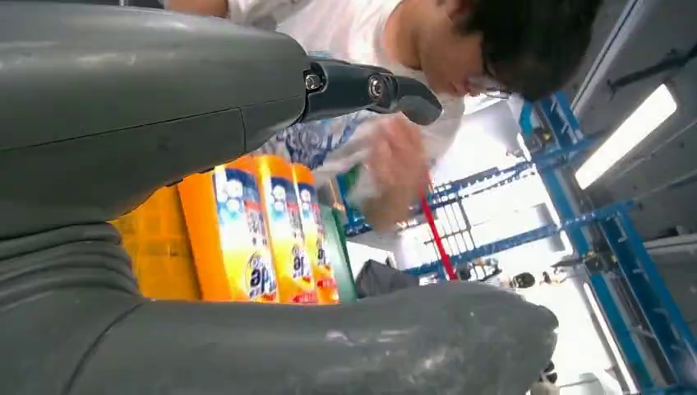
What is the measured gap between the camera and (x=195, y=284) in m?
0.360

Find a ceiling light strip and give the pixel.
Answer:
(625,136)

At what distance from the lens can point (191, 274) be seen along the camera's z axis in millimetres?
360

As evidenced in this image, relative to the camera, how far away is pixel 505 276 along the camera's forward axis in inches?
147.85
